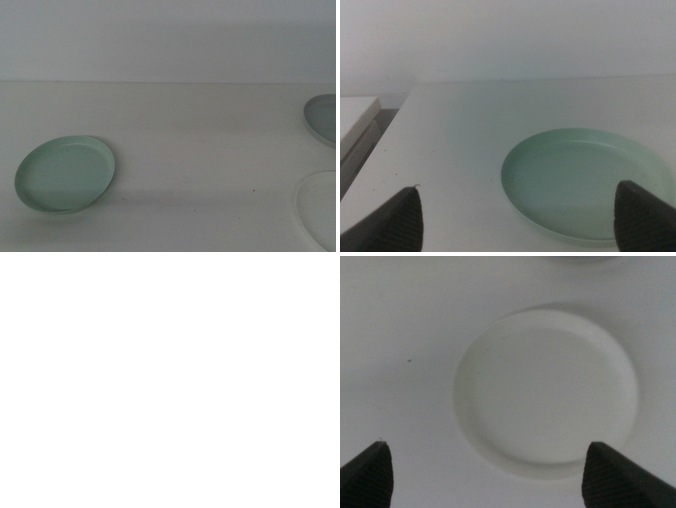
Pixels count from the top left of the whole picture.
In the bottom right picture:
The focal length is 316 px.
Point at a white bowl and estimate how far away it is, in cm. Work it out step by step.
Location: (546, 392)
Edge pixels: (472, 445), (617, 341)
Apparent size = sqrt((617 - 472)^2 + (445 - 341)^2) = 178 px
True size ≈ 18.7 cm
Depth = focal length * true size / apparent size = 316 * 18.7 / 178 = 33.2 cm
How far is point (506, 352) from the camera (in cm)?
36.2
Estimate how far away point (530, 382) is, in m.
0.347
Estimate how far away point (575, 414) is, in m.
0.330
